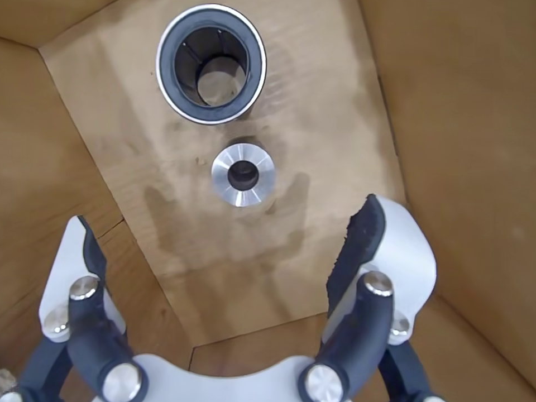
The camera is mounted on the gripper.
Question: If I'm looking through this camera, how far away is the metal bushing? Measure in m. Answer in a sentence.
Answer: Looking through the camera, the metal bushing is about 0.154 meters away.

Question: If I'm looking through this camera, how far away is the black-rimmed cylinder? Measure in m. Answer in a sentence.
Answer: Looking through the camera, the black-rimmed cylinder is about 0.179 meters away.

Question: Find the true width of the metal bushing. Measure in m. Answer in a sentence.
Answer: The real-world width of the metal bushing is close to 0.036 meters.

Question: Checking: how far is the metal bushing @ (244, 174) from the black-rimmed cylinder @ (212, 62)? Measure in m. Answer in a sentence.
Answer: From the metal bushing to the black-rimmed cylinder it is 0.085 meters.

